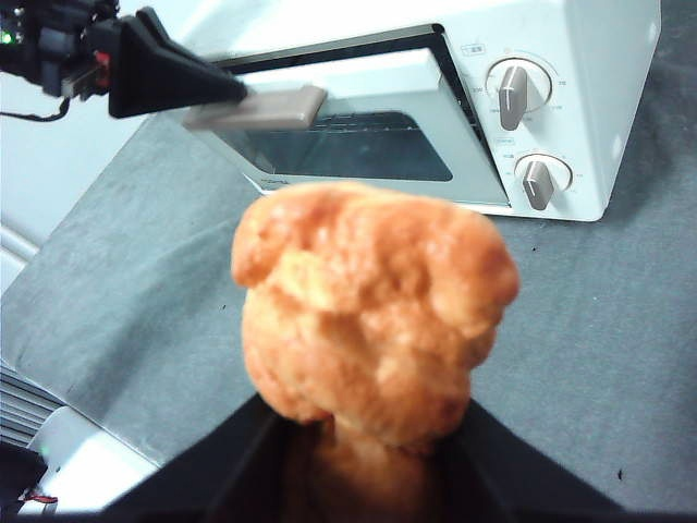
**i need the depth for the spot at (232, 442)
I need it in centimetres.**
The camera is 8 centimetres from the spot at (232, 442).

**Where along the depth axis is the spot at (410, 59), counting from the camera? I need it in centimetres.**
30 centimetres or so.

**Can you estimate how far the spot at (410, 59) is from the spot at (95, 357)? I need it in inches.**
My estimate is 20 inches.

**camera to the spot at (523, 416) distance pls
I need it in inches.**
Roughly 13 inches from the viewpoint.

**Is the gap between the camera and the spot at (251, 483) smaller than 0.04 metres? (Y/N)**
N

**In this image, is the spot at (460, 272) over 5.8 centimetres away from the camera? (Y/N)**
Y

